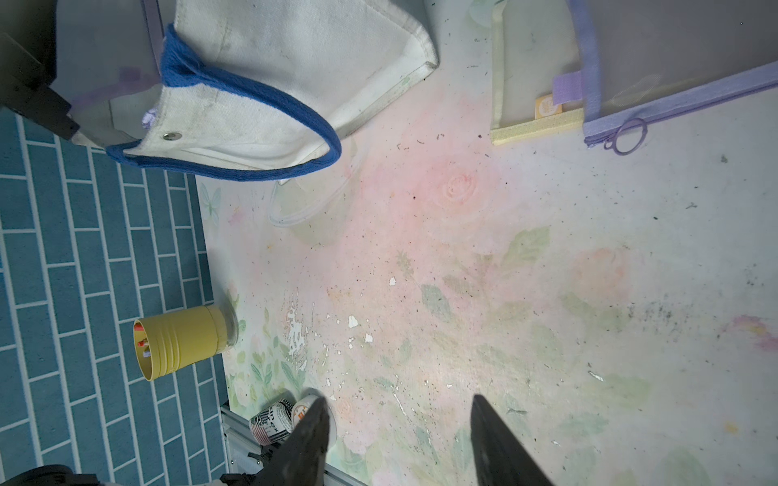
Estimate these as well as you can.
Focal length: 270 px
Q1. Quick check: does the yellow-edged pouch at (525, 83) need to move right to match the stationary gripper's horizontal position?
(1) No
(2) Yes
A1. 1

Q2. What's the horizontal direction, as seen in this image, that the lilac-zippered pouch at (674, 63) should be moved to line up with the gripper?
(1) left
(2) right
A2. 1

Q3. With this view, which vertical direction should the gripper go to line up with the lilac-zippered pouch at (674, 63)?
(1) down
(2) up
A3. 2

